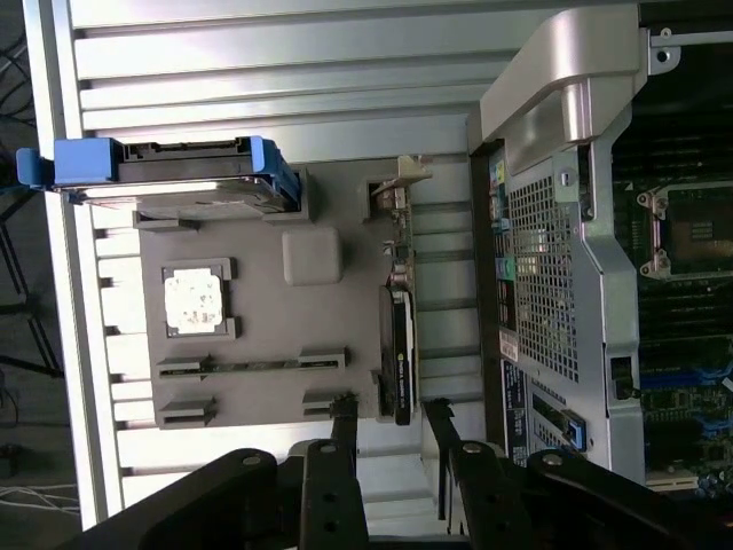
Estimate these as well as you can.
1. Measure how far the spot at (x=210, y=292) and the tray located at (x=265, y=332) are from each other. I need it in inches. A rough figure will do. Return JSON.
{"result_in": 2}
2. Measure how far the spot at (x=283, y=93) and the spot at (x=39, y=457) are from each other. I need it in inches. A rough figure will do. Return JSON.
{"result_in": 55}
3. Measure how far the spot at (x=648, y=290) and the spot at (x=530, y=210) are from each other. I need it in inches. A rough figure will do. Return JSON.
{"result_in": 6}
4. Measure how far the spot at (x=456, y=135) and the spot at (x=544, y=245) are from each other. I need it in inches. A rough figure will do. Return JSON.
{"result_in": 6}
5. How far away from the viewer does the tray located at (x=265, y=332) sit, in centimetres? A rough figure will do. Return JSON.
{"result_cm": 37}
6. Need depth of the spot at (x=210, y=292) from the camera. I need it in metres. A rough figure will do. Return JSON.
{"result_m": 0.35}
